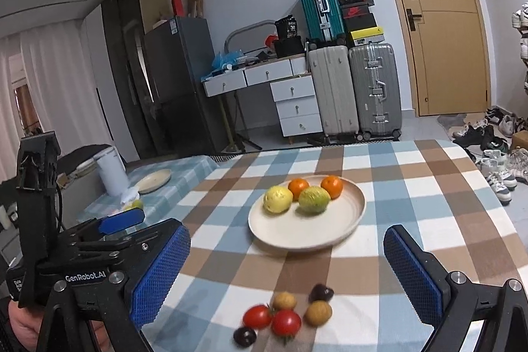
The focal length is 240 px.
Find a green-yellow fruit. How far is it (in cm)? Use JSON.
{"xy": [277, 198], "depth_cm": 39.9}
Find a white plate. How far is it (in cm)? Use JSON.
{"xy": [294, 229], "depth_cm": 37.1}
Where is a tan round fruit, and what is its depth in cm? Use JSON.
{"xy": [317, 315], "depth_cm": 20.5}
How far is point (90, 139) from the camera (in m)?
2.443
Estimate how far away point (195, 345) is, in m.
0.201
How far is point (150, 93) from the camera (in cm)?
223.4
